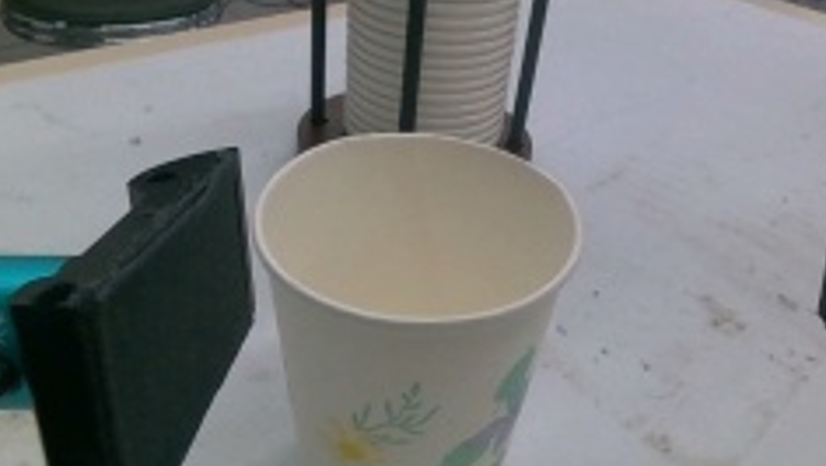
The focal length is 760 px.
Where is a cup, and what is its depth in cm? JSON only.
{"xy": [414, 229], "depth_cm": 19.7}
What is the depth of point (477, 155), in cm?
19.1
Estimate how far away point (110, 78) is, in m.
0.40
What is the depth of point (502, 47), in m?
0.32
